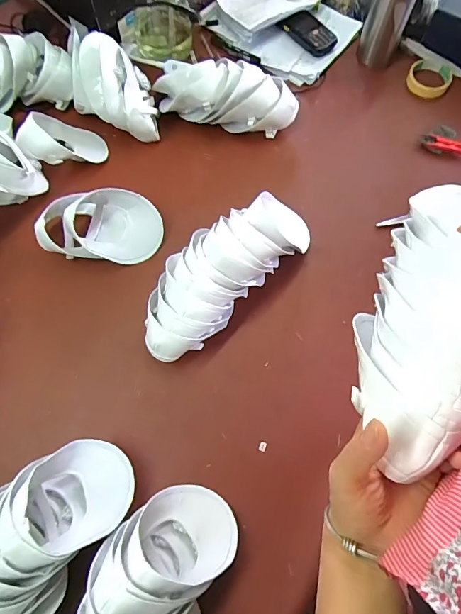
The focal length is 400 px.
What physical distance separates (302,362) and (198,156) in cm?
44.4

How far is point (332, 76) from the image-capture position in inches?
33.43

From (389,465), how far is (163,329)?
14.65 inches

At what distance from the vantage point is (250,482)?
0.58 metres

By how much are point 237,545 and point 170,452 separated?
150 millimetres

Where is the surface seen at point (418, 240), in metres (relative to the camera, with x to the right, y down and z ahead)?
(0.150, -0.053, 0.322)

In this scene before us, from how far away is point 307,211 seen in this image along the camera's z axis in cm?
74.5

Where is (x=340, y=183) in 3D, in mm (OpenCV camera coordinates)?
(213, -239, 780)

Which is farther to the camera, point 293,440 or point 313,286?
point 313,286

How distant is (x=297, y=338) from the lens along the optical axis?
25.81 inches

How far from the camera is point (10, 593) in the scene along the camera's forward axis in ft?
1.45

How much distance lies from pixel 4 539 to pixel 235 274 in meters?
0.43

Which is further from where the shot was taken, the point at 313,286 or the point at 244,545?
the point at 313,286

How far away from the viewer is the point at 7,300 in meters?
0.67

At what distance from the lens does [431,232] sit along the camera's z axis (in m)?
0.32

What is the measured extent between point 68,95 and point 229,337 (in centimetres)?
56.2

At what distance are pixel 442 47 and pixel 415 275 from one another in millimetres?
770

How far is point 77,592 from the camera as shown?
50.5 centimetres

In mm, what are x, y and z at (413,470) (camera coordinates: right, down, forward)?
(130, 116, 287)

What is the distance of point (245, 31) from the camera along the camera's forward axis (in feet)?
2.77

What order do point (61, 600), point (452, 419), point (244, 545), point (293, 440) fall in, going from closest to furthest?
point (452, 419) → point (61, 600) → point (244, 545) → point (293, 440)

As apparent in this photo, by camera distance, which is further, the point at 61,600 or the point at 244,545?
the point at 244,545

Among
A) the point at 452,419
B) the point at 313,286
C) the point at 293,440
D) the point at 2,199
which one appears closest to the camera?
the point at 452,419
